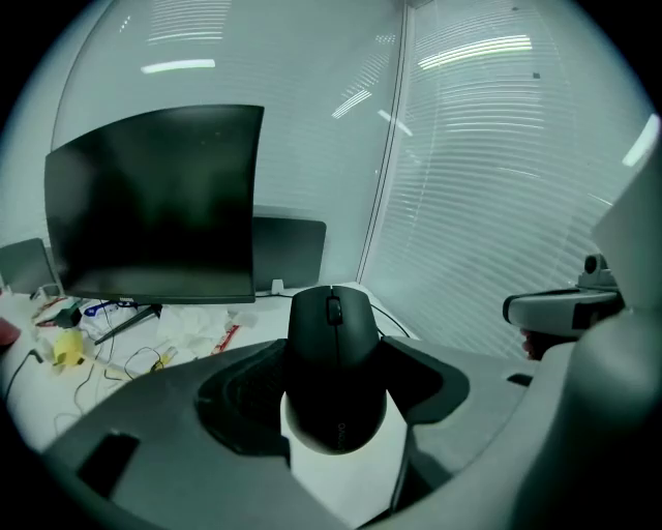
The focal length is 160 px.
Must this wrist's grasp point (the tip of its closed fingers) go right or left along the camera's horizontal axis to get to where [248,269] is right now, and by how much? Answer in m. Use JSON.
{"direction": "left", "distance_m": 0.171}

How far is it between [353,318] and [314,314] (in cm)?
2.6

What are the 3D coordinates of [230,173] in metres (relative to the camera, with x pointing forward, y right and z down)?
(0.206, -0.166, -0.147)

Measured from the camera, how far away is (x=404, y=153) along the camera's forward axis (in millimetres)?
482

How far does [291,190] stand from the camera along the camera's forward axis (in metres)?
0.44

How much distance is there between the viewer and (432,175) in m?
0.41

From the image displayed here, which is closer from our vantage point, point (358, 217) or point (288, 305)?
point (288, 305)

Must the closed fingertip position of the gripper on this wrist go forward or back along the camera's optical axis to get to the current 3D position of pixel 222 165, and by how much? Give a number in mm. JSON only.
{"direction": "forward", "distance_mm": 86}

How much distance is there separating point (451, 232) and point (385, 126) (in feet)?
1.53

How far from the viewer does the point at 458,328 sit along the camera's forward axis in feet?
1.18

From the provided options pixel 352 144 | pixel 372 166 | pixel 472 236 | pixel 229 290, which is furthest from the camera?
pixel 372 166

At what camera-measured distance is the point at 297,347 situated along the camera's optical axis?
0.320 ft

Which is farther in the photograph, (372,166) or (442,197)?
(372,166)

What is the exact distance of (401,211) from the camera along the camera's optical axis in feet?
1.75

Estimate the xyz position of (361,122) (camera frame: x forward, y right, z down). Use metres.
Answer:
(0.431, 0.102, -0.494)

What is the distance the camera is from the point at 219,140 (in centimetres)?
17.6

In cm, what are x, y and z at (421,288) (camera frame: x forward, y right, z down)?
(47.5, 29.6, 8.1)

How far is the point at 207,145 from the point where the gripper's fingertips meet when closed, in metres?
0.32

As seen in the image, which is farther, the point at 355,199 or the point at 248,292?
the point at 355,199

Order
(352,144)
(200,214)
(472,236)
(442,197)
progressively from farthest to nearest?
(352,144), (442,197), (472,236), (200,214)

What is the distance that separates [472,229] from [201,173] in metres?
0.60

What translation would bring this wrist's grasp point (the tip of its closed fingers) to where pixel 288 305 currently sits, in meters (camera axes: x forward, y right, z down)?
(0.370, -0.150, 0.081)

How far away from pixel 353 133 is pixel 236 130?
0.41 metres

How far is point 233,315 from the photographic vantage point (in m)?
0.39

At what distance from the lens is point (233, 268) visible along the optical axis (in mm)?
268

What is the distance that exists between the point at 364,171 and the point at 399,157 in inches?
6.10

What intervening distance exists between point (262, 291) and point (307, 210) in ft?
1.02
